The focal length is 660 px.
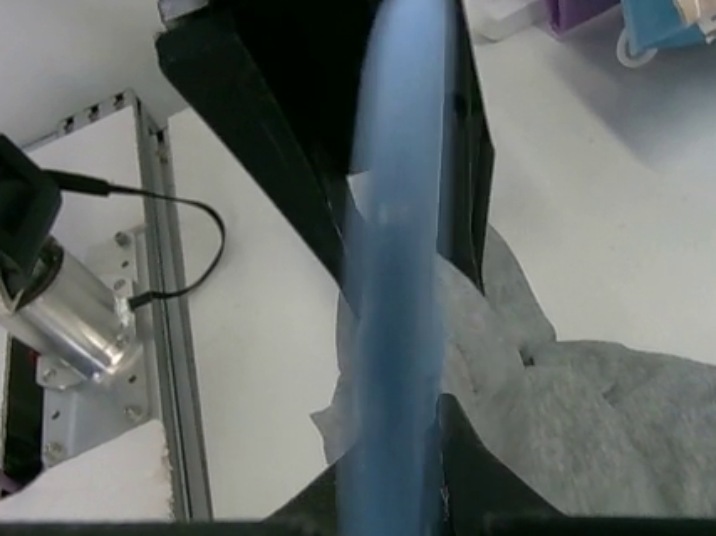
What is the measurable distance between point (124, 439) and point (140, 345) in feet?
0.230

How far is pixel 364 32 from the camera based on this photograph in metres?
0.180

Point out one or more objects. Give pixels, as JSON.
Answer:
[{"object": "hanger", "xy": [401, 153]}]

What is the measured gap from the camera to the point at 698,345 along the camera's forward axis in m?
0.342

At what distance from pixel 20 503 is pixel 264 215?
0.263m

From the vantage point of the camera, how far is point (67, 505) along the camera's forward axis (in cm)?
42.3

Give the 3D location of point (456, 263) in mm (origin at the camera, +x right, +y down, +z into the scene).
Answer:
(31, -1, 204)

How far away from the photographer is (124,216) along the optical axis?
23.34 inches

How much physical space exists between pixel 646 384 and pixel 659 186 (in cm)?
17.0

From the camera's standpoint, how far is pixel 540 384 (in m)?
0.283

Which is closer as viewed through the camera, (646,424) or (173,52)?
(173,52)

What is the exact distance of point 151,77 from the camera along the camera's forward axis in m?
0.753

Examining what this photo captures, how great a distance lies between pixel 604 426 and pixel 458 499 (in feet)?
0.715

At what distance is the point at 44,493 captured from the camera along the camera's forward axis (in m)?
0.436

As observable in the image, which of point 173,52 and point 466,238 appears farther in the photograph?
point 466,238

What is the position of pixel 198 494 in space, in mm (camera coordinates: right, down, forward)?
(-96, 138, 401)

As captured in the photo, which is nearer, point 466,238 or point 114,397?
point 466,238

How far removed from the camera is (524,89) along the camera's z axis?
522 mm
